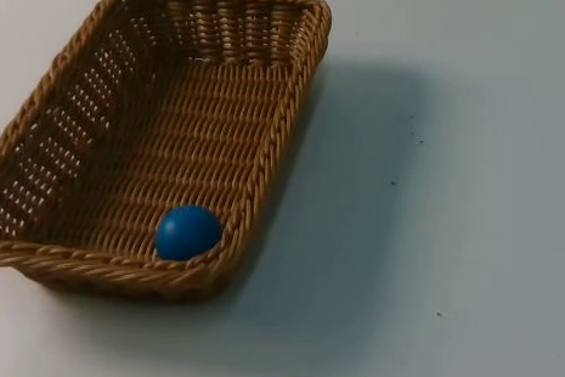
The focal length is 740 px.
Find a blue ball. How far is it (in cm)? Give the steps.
Location: (187, 231)
Opposite edges: (153, 241), (220, 222)
Apparent size = sqrt((220 - 153)^2 + (241 - 222)^2) = 70 px
True size ≈ 4.2 cm
Depth = focal length * true size / apparent size = 740 * 4.2 / 70 = 44.4 cm
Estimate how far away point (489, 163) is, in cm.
53.8
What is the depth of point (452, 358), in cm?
43.7
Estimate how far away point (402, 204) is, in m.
0.52
